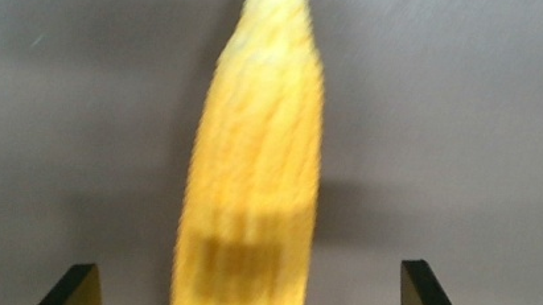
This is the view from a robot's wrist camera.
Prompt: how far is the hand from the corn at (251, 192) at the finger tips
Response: 26 millimetres.

